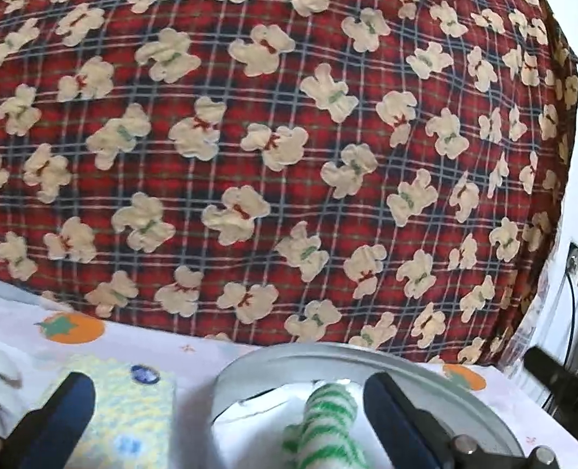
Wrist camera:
Say how much deeper pixel [491, 225] sits than pixel [77, 112]. Measure in inches. -> 6.6 inches
Say how much deeper pixel [247, 20] sits than pixel [30, 392]. Measure in inches. -> 5.6 inches
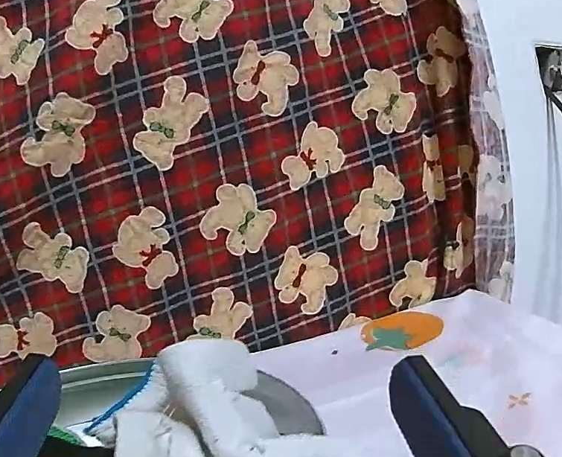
Say how much deeper pixel [388, 276] sits than pixel [539, 357]. Measure in inches. -> 6.4 inches
Say how much deeper pixel [362, 288] sits than pixel [135, 303]. Measure in inches. -> 2.9 inches
